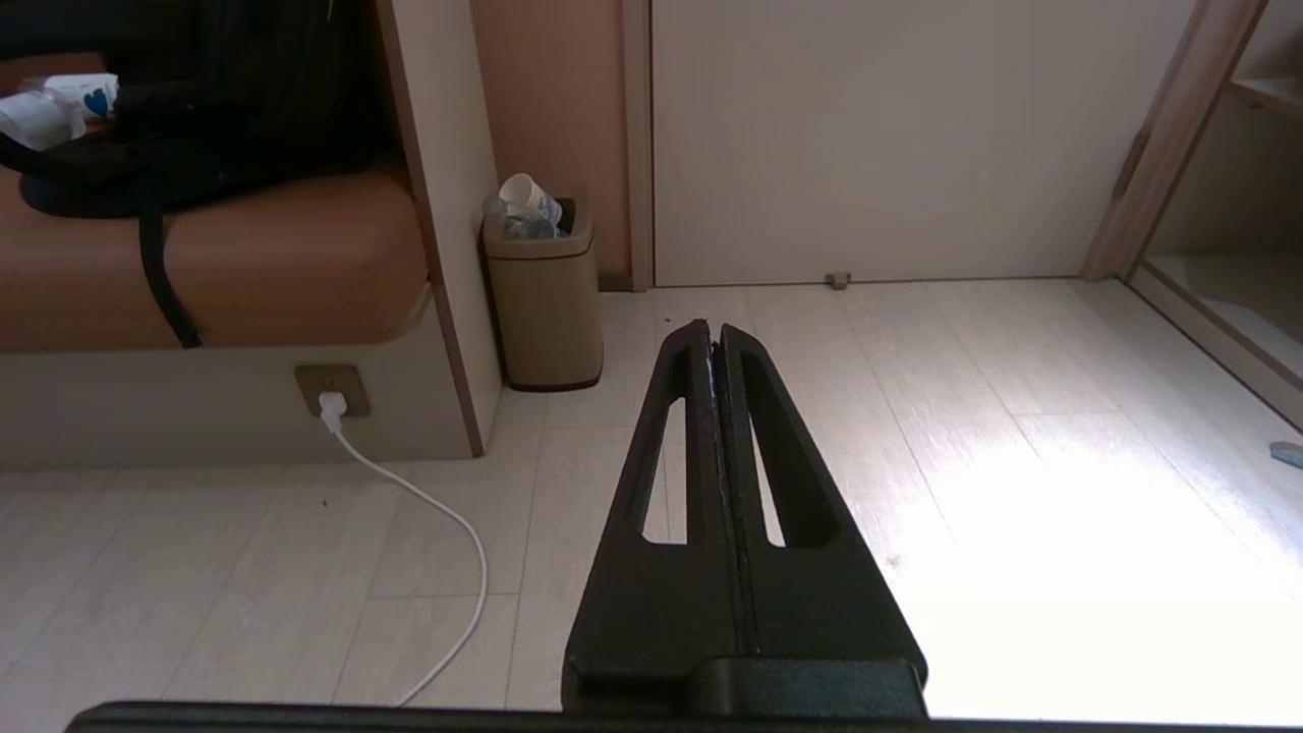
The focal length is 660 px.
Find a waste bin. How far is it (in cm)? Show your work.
Location: (541, 268)
Endpoints: (494, 300), (598, 291)
Apparent span = sqrt((598 - 494)^2 + (300 - 291)^2) = 104 px
Physical span ≈ 16.6 cm
Distance from the camera = focal length * physical span / apparent span = 660 * 16.6 / 104 = 105.3 cm
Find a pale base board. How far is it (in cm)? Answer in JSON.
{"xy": [102, 408], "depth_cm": 94.4}
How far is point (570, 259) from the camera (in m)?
1.013
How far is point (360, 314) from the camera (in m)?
0.734
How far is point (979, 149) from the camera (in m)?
1.265
